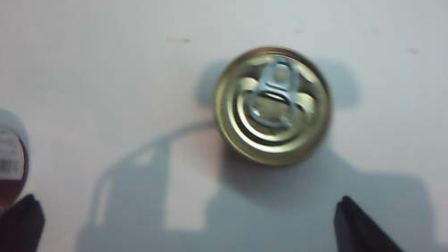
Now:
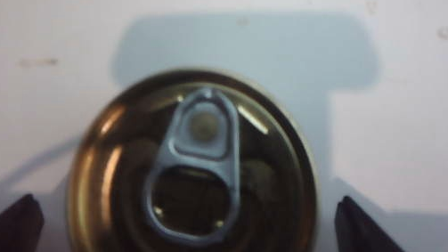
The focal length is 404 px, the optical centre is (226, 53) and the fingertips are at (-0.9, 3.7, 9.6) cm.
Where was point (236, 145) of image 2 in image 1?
[295, 85]
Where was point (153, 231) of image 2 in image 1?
[253, 118]
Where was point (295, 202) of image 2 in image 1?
[321, 113]
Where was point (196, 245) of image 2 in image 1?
[273, 126]
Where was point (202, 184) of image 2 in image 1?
[276, 101]
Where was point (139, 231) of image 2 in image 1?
[245, 118]
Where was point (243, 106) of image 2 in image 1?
[300, 68]
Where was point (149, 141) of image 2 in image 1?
[251, 78]
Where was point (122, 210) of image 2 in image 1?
[237, 108]
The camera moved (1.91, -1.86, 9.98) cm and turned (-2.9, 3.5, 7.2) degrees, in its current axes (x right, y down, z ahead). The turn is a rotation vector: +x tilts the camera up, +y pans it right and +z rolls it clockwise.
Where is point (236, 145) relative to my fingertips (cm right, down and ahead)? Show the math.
Match in image 1: (295, 85)
Lens distortion: small
Corrected for the turn = (295, 85) rotated by (2.9, -3.5, -7.2) degrees = (272, 57)
Parallax in y = 57 − 145 = -88 px
Pixels from centre = 57 − 53 = 4 px
Depth = (focal length × move down − pixels from centre × move ahead) ÷ parallax = (404 × (-1.86) − 4 × 9.98) ÷ (-88) = (-751.44 − 39.92) ÷ (-88) = -791.36 ÷ (-88) = 9.0 cm
Right of the camera = (x − centre x) × depth ÷ focal length = (236 − 226) × 9.0 ÷ 404 = 0.2 cm
Down from the camera = (y − centre y) × depth ÷ focal length = (145 − 53) × 9.0 ÷ 404 = 2.0 cm
From the fingertips = (right, down, depth) − fingertips = (0.2, 2.0, 9.0) − (-0.9, 3.7, 9.6) = (1.1, -1.7, -0.6) cm
Between the fingers? maybe
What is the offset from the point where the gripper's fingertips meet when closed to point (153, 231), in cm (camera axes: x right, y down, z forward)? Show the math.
Match in image 1: (253, 118)
Lens distortion: small
Corrected for the turn = (253, 118) rotated by (2.9, -3.5, -7.2) degrees = (235, 95)
Parallax in y = 95 − 231 = -136 px
Pixels from centre = 95 − 53 = 42 px
Depth = (focal length × move down − pixels from centre × move ahead) ÷ parallax = (404 × (-1.86) − 42 × 9.98) ÷ (-136) = (-751.44 − 419.16) ÷ (-136) = -1170.6 ÷ (-136) = 8.6 cm
Right of the camera = (x − centre x) × depth ÷ focal length = (153 − 226) × 8.6 ÷ 404 = -1.6 cm
Down from the camera = (y − centre y) × depth ÷ focal length = (231 − 53) × 8.6 ÷ 404 = 3.8 cm
From the fingertips = (right, down, depth) − fingertips = (-1.6, 3.8, 8.6) − (-0.9, 3.7, 9.6) = (-0.7, 0.1, -1.0) cm
Between the fingers? yes
